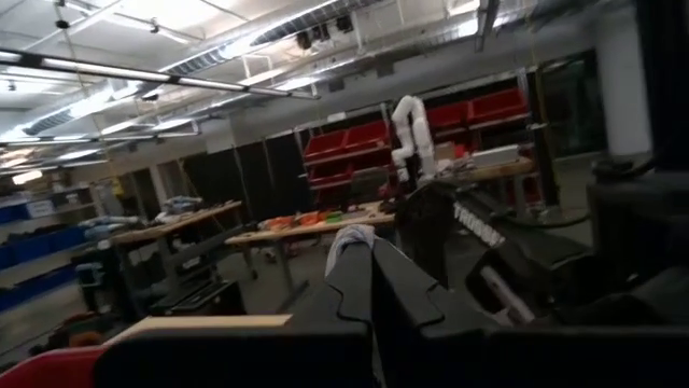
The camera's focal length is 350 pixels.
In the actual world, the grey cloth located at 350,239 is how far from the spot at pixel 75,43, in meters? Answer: 4.36
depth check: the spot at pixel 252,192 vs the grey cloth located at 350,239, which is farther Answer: spot at pixel 252,192
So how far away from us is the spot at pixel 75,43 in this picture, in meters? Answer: 3.29
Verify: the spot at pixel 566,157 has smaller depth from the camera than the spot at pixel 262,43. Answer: No
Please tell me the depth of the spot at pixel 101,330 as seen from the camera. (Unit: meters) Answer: 2.43
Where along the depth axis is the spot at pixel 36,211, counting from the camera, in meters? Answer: 4.08
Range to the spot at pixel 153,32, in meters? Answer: 3.40
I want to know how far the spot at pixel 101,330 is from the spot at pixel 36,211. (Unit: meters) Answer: 2.67
